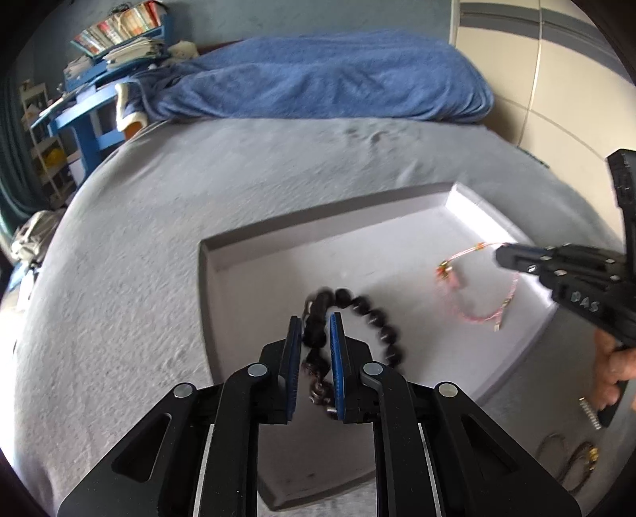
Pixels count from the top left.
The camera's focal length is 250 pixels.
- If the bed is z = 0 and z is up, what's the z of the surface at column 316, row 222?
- roughly 22mm
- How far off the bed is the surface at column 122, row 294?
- roughly 0mm
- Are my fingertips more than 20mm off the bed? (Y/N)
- Y
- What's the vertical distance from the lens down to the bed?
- roughly 155mm
